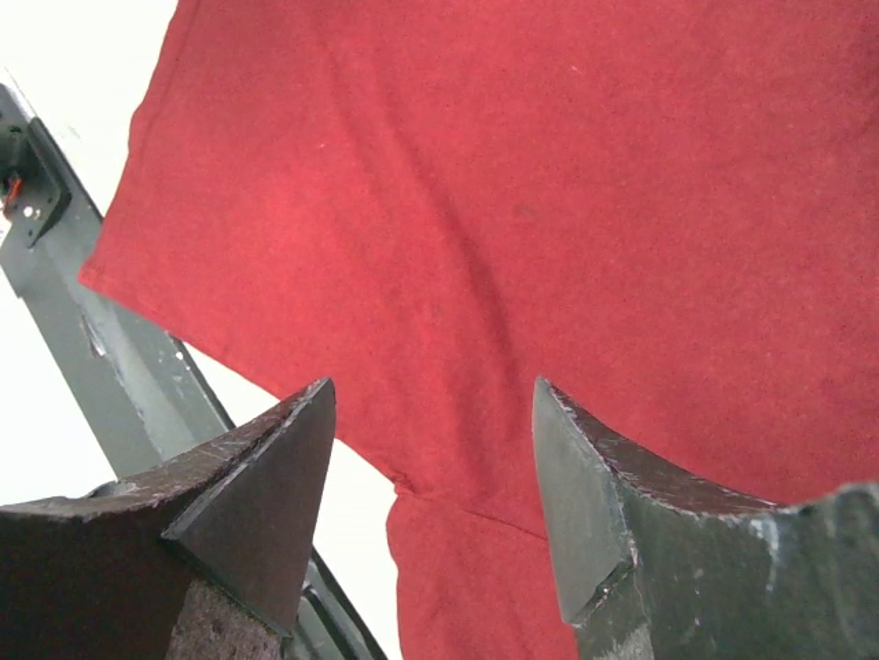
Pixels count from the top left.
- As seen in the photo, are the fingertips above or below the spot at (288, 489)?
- Above.
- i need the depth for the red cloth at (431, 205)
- 323 millimeters.
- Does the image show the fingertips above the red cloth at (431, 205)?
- No.
